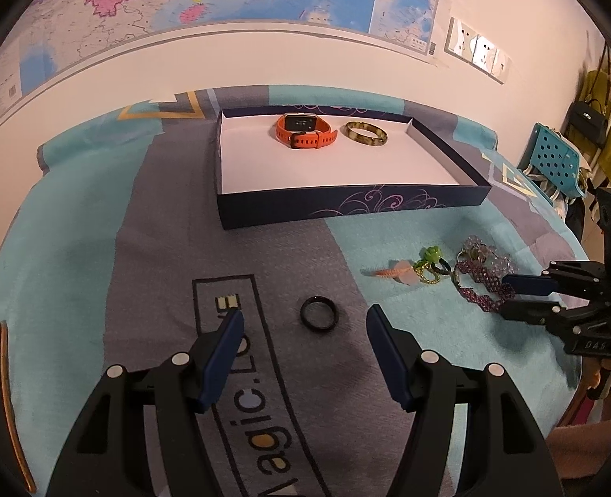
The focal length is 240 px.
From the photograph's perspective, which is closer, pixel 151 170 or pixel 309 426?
pixel 309 426

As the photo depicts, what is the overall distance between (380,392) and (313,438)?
44 mm

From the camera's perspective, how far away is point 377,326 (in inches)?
3.96

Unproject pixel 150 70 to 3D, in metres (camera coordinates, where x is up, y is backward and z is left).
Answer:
(0.265, -0.229, 0.231)

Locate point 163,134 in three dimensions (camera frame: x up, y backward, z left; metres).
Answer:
(0.154, -0.261, 0.193)

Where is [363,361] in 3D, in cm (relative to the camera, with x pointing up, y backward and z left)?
(-6.3, -12.1, -3.2)

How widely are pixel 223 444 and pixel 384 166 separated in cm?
28.6

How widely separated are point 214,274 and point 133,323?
6.3cm

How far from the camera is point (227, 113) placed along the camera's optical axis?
0.261 meters

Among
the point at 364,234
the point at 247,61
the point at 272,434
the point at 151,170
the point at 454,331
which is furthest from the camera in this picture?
the point at 247,61

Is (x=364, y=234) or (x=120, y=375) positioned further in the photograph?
(x=364, y=234)

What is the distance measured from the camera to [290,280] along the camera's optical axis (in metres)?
0.151

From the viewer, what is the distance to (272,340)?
124 mm

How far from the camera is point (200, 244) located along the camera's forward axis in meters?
0.159

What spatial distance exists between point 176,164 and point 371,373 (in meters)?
0.253

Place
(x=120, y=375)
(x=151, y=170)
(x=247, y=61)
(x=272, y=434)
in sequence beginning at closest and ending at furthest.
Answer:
(x=120, y=375) < (x=272, y=434) < (x=151, y=170) < (x=247, y=61)

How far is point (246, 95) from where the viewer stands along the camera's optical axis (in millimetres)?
301

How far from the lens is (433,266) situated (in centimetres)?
16.6

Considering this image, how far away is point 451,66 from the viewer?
330mm

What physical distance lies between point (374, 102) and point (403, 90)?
81 mm

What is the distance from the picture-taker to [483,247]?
18.2 cm

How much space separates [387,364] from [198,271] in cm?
12.2
